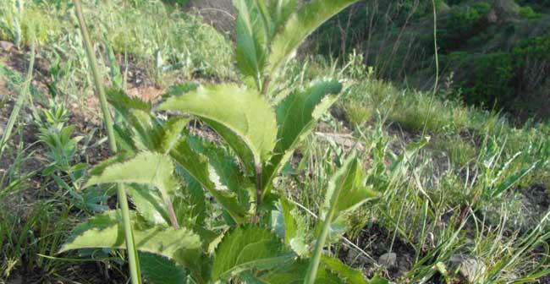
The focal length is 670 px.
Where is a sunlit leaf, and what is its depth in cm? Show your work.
Pixel: (248, 252)
Opposite edges: (214, 260), (283, 243)
Size in the image = sqrt((283 - 214)**2 + (260 - 243)**2) = 71 px
Actual size ~ 6.1 cm
Depth = focal length * actual size / size in the image = 670 * 6.1 / 71 = 57.6 cm
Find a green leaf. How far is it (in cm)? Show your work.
Pixel: (141, 231)
Opposite edges: (74, 231), (199, 243)
Size in the image = sqrt((199 - 74)**2 + (243 - 231)**2) = 126 px
Actual size ~ 10.8 cm
Depth = focal length * actual size / size in the image = 670 * 10.8 / 126 = 57.4 cm
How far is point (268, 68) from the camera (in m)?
0.566
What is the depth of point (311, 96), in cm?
58.4
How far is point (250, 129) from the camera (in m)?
0.544
